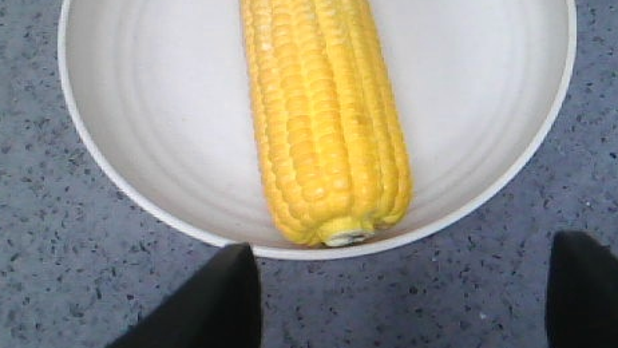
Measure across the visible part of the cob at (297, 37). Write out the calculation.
Real span ≈ 4.6 cm
Edge pixels: (244, 47), (373, 23)
Apparent span = √((373 − 244)² + (47 − 23)²) = 131 px
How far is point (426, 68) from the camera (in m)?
0.267
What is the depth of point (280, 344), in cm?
22.6
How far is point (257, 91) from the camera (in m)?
0.219
